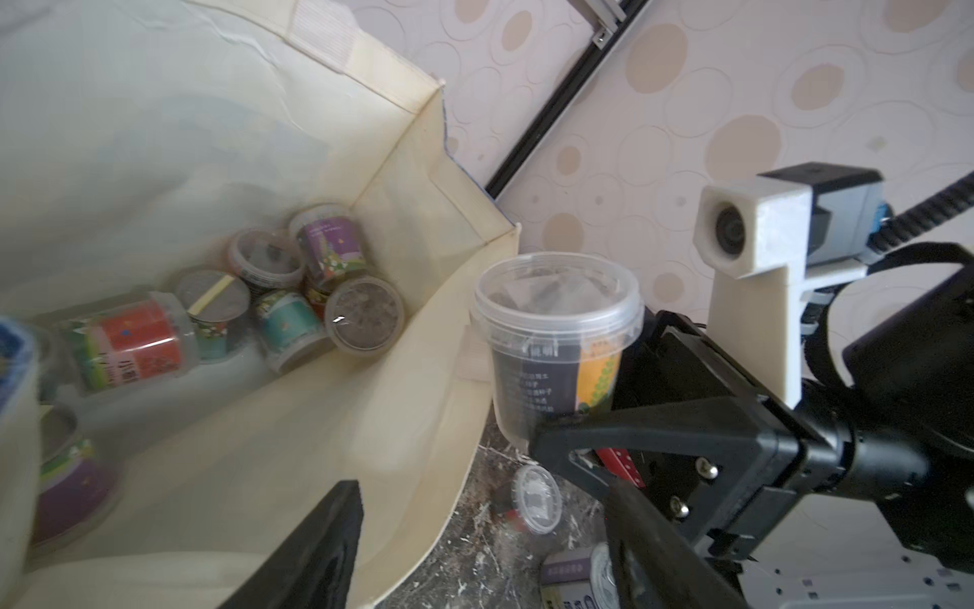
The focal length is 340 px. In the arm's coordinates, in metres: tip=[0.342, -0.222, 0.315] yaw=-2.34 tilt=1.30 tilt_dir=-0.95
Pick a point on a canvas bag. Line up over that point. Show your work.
Canvas bag: at (190, 119)
Where the gripper would land: (274, 602)
Gap right in the image ≈ -0.170 m
Gap up in the image ≈ 0.201 m
Image right, in the arm's axes = (cos(yaw), sin(yaw)) = (cos(-2.34), sin(-2.34)) = (-0.696, -0.718)
Image up, in the arm's axes = (-sin(yaw), cos(yaw)) = (0.718, -0.696)
Move = gap right × image right + gap up × image up = -0.170 × (-0.696, -0.718) + 0.201 × (0.718, -0.696) = (0.263, -0.018) m
Target = tip + move = (0.342, -0.222) + (0.263, -0.018) = (0.605, -0.240) m
Distance to move = √(0.263² + (-0.018)²) = 0.264 m
Lined up before moving (within 0.02 m)? 0.264 ≥ 0.02, so no
